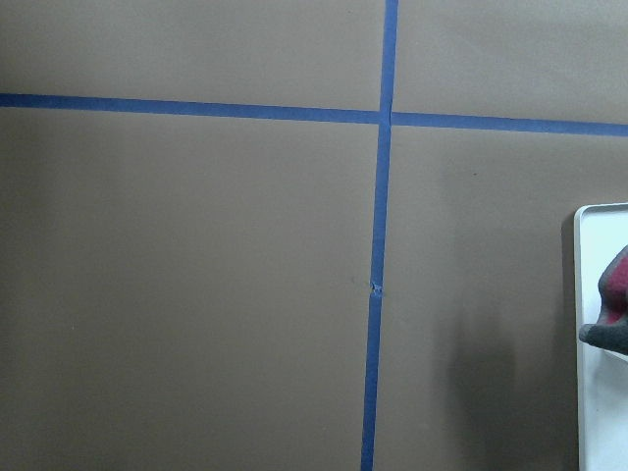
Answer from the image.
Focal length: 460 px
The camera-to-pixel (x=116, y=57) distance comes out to 14 in.
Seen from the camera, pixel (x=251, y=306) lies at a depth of 14 in.
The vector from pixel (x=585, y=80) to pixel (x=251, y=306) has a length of 12 in.
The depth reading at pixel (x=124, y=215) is 14 in.
